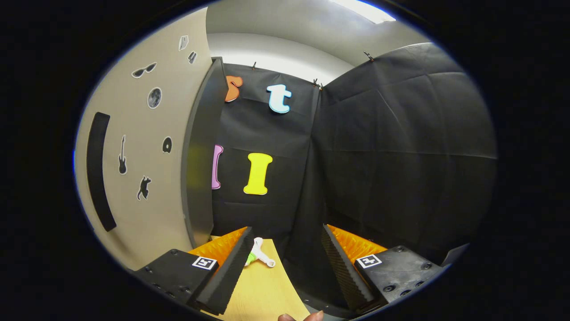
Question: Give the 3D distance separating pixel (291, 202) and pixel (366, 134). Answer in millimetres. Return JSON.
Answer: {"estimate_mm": 766}

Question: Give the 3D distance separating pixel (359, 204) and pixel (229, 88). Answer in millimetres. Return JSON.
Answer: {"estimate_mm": 1087}

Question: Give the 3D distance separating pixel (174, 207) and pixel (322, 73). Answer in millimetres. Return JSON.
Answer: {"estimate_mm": 1512}

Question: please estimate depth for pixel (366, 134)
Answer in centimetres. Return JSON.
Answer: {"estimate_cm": 60.5}

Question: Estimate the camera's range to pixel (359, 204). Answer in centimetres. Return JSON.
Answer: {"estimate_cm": 58.7}

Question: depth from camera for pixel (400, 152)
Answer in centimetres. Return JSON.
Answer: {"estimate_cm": 43.0}

